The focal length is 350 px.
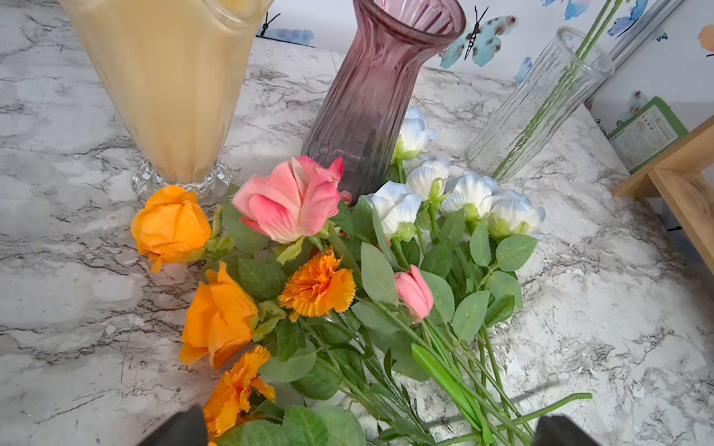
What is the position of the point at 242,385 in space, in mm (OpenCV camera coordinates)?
(-82, 109, 255)

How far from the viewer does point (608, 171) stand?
0.667 m

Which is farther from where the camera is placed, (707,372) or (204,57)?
(707,372)

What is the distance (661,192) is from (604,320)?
0.250m

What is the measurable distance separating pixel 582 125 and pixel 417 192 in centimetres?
53.0

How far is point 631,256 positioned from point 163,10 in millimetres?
677

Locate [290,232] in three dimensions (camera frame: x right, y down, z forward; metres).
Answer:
(-0.050, 0.007, 0.269)

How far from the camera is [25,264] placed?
0.972 feet

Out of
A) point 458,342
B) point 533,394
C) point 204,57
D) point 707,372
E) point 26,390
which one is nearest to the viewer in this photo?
point 204,57

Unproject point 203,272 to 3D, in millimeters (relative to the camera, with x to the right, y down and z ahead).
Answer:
(-142, 44, 334)

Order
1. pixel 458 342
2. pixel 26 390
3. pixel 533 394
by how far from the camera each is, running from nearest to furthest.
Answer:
pixel 26 390
pixel 458 342
pixel 533 394

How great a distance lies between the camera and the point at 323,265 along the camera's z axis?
27.5cm

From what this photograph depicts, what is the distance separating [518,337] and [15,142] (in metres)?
0.551

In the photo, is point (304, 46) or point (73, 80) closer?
point (73, 80)

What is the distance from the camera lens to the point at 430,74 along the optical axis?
63.5 centimetres

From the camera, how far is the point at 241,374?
0.256 metres

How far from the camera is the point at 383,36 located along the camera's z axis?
0.888ft

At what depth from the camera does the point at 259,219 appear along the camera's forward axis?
268 mm

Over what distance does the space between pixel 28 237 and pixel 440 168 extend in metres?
0.397

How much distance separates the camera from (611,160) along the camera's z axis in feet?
2.267

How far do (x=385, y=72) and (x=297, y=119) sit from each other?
203 mm

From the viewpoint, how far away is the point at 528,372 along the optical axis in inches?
15.58

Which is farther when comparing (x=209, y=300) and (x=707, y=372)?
(x=707, y=372)
